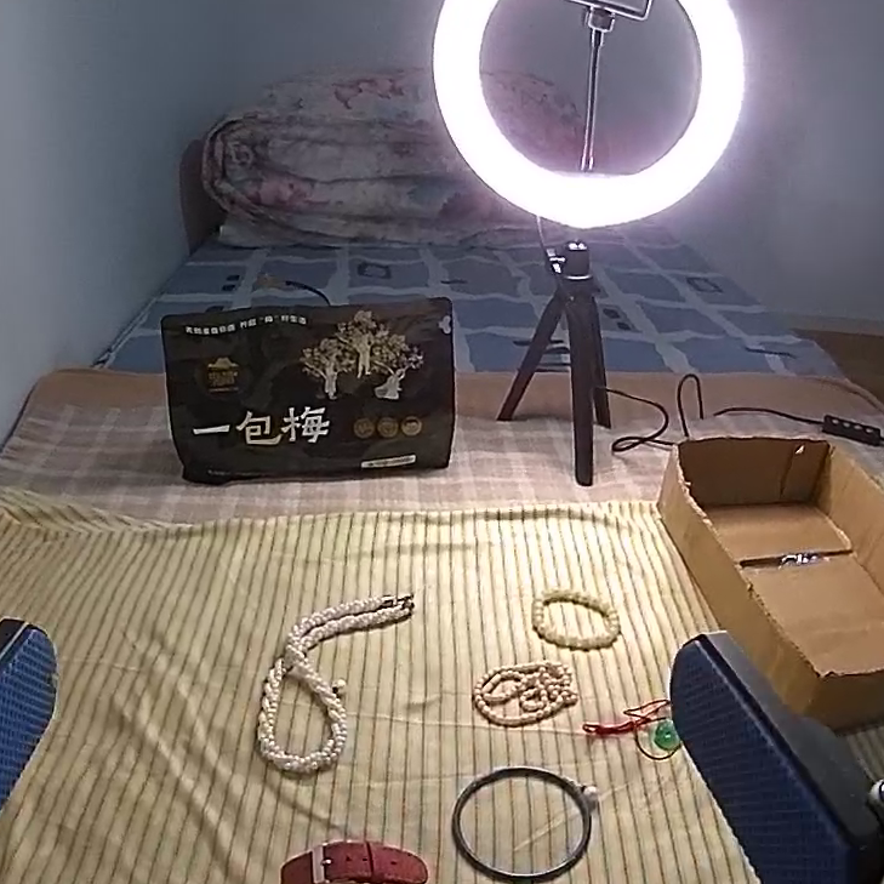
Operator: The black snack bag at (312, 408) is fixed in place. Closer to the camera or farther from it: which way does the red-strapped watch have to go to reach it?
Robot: farther
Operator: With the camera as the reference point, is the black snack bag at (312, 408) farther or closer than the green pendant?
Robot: farther
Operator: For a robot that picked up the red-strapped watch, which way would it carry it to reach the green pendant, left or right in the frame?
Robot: right
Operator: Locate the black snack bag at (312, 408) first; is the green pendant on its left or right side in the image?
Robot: right
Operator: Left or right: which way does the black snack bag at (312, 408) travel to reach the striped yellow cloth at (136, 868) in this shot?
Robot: left
